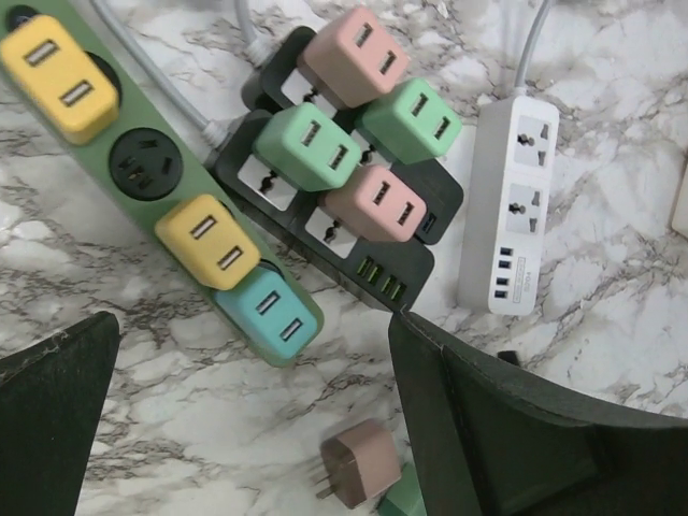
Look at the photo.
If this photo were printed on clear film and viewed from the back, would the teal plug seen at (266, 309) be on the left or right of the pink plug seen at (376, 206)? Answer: right
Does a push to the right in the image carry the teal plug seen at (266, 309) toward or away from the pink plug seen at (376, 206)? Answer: toward
